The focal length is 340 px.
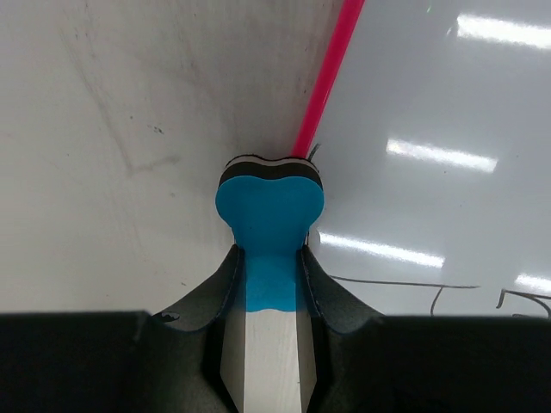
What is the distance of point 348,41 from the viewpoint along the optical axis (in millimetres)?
109

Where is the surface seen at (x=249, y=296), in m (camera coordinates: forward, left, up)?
(0.147, 0.008, -0.035)

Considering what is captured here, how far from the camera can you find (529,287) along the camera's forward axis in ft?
0.494

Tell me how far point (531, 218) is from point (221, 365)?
0.131 metres

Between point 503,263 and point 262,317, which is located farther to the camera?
point 262,317

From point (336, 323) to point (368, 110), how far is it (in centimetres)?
8.4

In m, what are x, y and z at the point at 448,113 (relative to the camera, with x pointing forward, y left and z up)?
(0.115, -0.062, 0.035)

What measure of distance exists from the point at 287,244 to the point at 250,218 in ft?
0.060

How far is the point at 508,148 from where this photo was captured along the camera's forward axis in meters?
0.117

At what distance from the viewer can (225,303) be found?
0.279 ft

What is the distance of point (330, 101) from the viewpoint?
0.122 m

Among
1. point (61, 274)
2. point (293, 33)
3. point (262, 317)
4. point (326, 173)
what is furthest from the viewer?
point (61, 274)

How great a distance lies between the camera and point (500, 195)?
0.422 ft

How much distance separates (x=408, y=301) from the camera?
0.569 ft

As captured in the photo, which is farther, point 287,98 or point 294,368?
point 294,368

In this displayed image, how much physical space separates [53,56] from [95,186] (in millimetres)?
62

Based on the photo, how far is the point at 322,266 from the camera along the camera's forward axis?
0.173m

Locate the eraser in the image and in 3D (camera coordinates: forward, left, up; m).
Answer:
(269, 211), at (0.127, -0.001, 0.001)
